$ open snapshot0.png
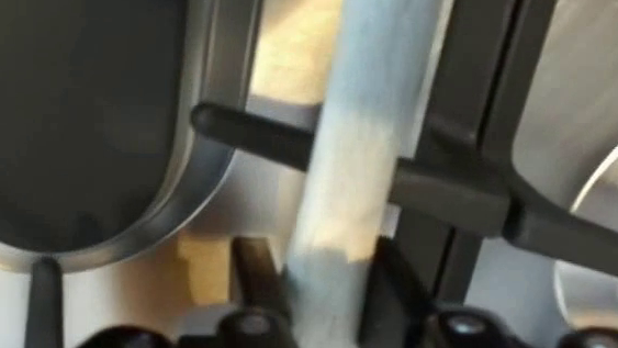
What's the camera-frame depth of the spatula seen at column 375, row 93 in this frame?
The spatula seen at column 375, row 93 sits about 5.5 inches away.
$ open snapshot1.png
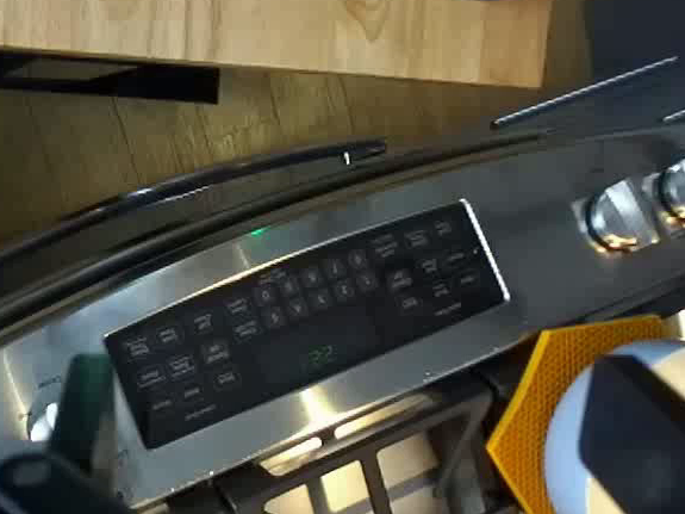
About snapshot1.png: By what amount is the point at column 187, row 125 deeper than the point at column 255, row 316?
Estimated 35.2 inches.
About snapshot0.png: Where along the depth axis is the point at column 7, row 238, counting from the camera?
The camera is 8.9 inches from the point at column 7, row 238.
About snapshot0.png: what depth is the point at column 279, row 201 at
That's 10.3 inches.
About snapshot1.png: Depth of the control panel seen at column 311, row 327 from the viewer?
I'd estimate 25.0 inches.
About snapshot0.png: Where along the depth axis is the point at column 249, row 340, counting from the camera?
It's roughly 4.8 inches from the lens.
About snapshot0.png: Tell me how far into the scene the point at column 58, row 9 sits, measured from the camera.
Estimated at 7.8 inches.
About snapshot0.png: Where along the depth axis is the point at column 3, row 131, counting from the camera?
Its depth is about 8.3 inches.
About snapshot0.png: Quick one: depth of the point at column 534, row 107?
Roughly 11.1 inches from the viewpoint.
